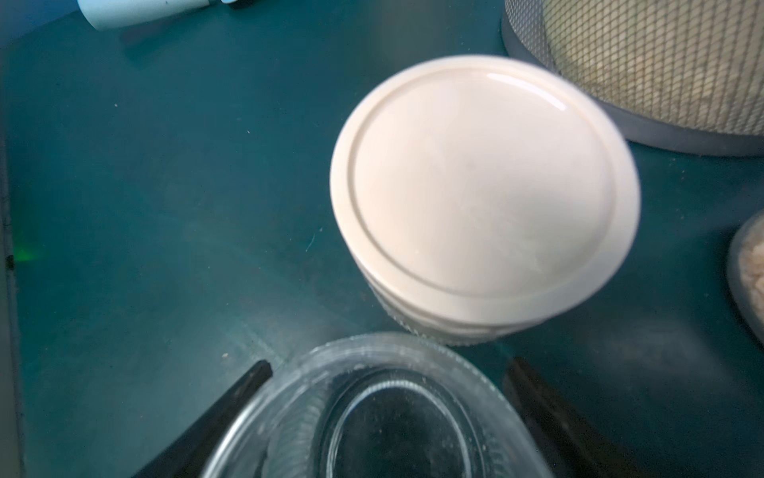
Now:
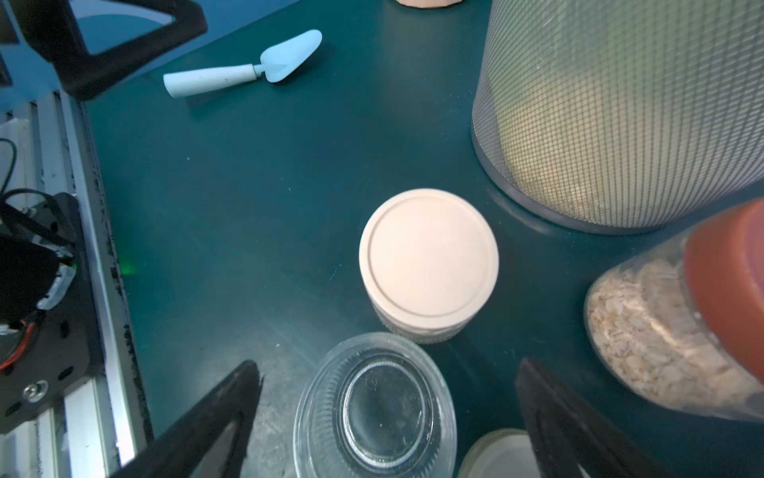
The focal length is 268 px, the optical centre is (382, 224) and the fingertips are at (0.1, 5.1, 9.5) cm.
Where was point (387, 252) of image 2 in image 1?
[388, 180]
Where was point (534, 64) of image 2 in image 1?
out of view
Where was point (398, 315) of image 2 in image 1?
[417, 298]
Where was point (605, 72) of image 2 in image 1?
out of view
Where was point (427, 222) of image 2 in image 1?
[460, 116]
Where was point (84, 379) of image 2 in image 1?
out of view
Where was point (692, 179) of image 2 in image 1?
out of view
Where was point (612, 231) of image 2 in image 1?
[750, 147]
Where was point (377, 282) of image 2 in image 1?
[374, 237]
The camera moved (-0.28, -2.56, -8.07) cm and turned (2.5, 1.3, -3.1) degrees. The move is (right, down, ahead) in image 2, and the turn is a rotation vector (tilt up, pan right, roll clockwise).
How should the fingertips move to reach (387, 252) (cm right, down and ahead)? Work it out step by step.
Match in image 1: (388, 180)
Lens distortion: small
Without the rotation = (388, 180) rotated by (-2.5, -1.3, 3.1) degrees = (384, 192)
Shift in y = 192 - 252 = -60 px
Pixels from centre = 192 - 224 = -32 px
Depth = (focal length · move down - pixels from centre · move ahead) / shift = (268 · (-2.56) - (-32) · (-8.07)) / (-60) = (-686.08 - 258.24) / (-60) = -944.32 / (-60) = 15.7 cm
Right of the camera = (x - centre x) · depth / focal length = (387 - 382) · 15.7 / 268 = 0.3 cm
Down from the camera = (y - centre y) · depth / focal length = (252 - 224) · 15.7 / 268 = 1.6 cm
From the fingertips = (right, down, depth) - fingertips = (0.3, 1.6, 15.7) - (0.1, 5.1, 9.5) = (0.2, -3.5, 6.2) cm
Between the fingers? no
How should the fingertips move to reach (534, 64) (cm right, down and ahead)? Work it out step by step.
Match in image 1: out of view, so can't triangulate
Depth by eye ≈ 17.9 cm
Right of the camera ≈ 10.2 cm
Down from the camera ≈ -10.0 cm
From the fingertips = (right, down, depth) - fingertips = (10.2, -10.0, 17.9) - (0.1, 5.1, 9.5) = (10.1, -15.1, 8.4) cm
Between the fingers? no
